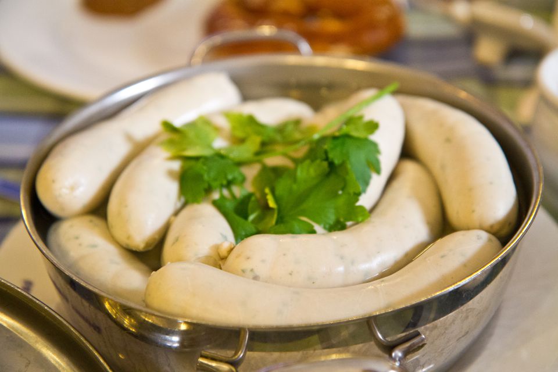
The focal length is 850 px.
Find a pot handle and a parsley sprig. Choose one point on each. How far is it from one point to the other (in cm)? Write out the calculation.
Pot handle: at (249, 37), depth ≈ 41.4 cm
Parsley sprig: at (281, 186), depth ≈ 32.6 cm
Gap across the image ≈ 7.4 cm
Depth gap = 41.4 − 32.6 = 8.8 cm
Distance = √(gap across the image² + depth gap²) = √(7.4² + 8.8²) = 11.5 cm
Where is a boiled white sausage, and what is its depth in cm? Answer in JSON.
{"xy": [305, 303], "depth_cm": 27.0}
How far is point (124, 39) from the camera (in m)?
0.553
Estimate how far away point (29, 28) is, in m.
0.536
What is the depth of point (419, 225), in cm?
31.7
